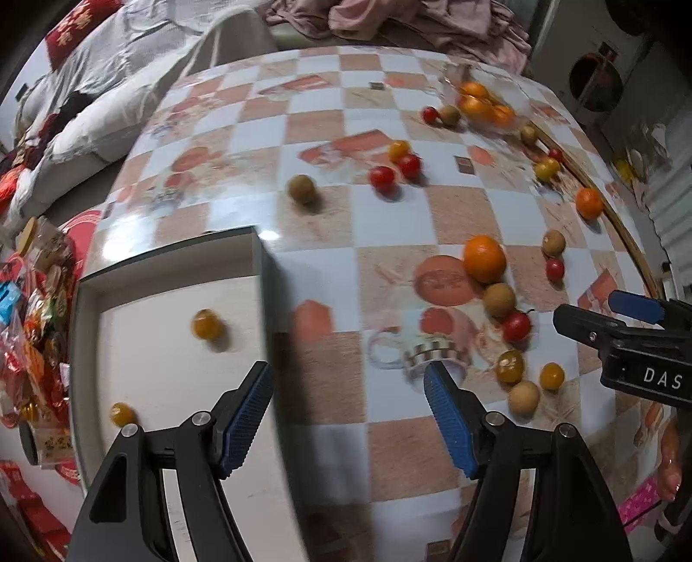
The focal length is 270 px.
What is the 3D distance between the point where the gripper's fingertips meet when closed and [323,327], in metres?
0.056

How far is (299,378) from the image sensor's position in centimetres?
17.2

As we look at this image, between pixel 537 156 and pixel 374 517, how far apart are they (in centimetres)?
41.5

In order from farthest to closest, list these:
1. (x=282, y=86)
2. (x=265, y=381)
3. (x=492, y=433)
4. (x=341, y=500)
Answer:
(x=282, y=86)
(x=341, y=500)
(x=265, y=381)
(x=492, y=433)

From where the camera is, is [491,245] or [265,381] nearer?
[265,381]

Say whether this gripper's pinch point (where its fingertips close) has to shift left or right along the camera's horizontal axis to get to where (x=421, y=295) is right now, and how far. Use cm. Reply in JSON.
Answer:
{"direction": "right", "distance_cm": 5.4}

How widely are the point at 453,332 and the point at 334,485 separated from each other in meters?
0.138

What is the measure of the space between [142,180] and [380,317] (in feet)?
1.058

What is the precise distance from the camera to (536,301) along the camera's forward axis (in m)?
0.187

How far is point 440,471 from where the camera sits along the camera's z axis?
0.491ft

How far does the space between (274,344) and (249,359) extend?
0.021 meters

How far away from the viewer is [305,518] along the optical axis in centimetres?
13.9

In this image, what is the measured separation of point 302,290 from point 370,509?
0.552 ft

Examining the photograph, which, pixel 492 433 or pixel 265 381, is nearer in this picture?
pixel 492 433

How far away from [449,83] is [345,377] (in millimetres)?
332

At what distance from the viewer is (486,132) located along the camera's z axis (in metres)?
0.251

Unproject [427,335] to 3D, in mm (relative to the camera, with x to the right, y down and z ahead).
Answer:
(55, 28, 180)

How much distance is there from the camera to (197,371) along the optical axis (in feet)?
0.546

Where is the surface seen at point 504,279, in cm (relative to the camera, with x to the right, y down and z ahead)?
(12.8, -1.3, 19.3)

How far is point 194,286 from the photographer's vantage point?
7.45 inches

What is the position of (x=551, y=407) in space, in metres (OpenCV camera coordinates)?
(0.168, 0.093, 0.159)

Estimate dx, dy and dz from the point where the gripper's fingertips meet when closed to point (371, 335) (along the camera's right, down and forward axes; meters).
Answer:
(0.016, -0.007, 0.050)

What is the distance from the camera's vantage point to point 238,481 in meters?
0.140

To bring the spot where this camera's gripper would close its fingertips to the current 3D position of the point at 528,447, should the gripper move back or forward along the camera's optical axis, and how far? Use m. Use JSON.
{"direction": "back", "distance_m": 0.070}

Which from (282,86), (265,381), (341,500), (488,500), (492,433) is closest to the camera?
(488,500)

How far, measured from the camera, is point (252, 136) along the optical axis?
24.5 cm

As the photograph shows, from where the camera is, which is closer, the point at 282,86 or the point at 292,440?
the point at 292,440
